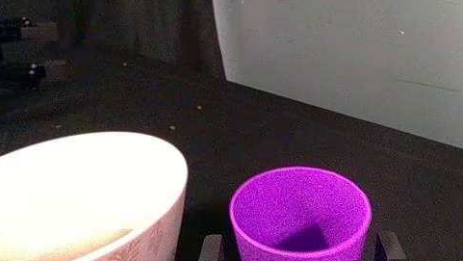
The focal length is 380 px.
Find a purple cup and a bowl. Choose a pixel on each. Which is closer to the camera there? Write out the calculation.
Purple cup: pixel (300, 220), depth ≈ 21.1 cm
Bowl: pixel (74, 216), depth ≈ 26.0 cm
Compare the depths: 21.1 < 26.0
Answer: purple cup
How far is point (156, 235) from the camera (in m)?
0.180
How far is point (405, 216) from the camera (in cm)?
30.2
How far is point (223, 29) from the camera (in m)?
0.989
